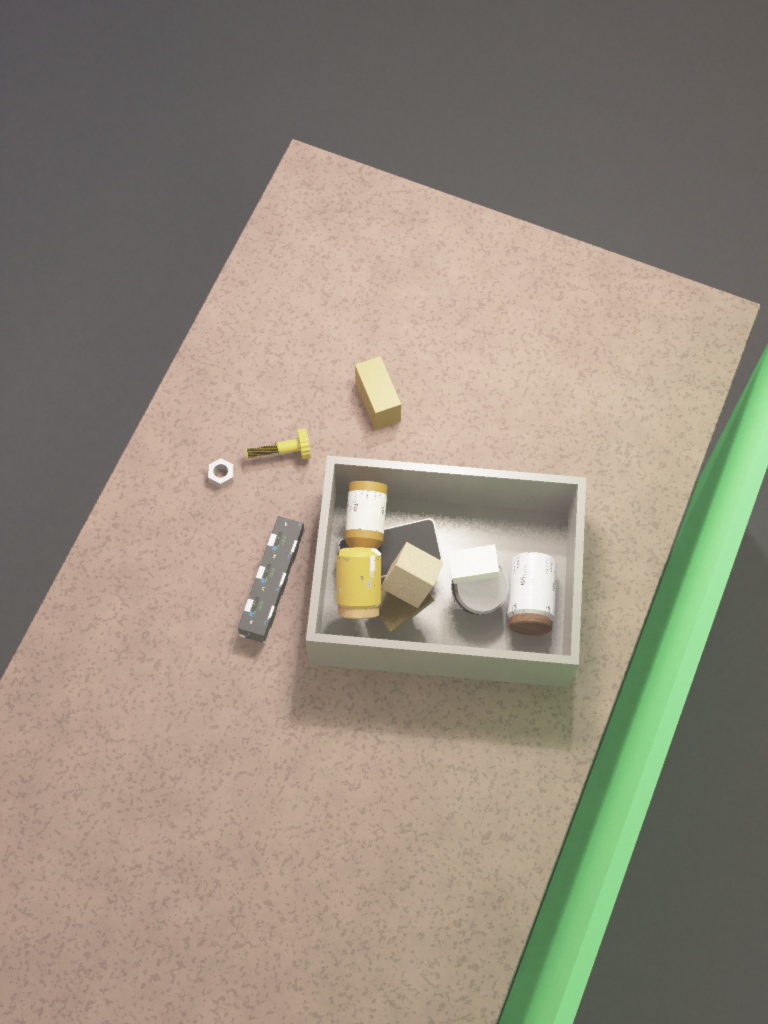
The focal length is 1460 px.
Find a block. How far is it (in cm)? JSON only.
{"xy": [474, 564], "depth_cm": 219.7}
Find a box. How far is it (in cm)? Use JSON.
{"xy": [412, 575], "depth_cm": 214.2}
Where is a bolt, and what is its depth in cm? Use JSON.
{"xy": [284, 447], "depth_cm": 235.6}
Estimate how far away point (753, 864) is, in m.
2.844
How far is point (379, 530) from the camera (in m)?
2.219
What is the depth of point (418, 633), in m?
2.267
